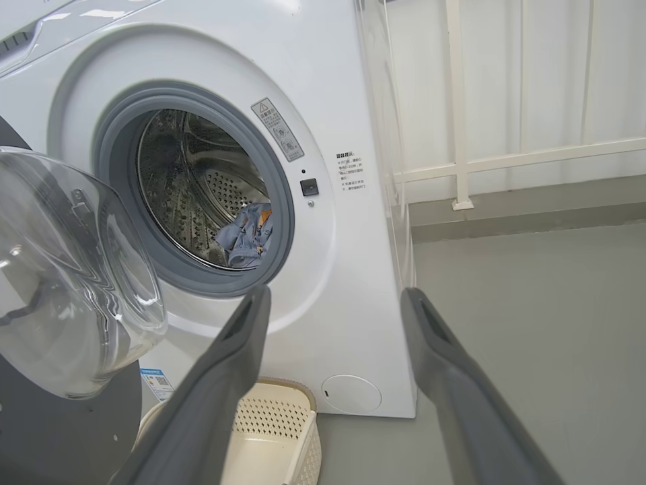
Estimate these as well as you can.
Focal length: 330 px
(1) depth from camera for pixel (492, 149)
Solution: 111.5 cm.
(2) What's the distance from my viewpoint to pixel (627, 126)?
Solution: 99.3 cm.
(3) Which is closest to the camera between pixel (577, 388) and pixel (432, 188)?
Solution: Pixel (577, 388).
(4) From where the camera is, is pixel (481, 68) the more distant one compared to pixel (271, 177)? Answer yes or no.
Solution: Yes.
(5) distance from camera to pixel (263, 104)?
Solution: 39.3 cm.
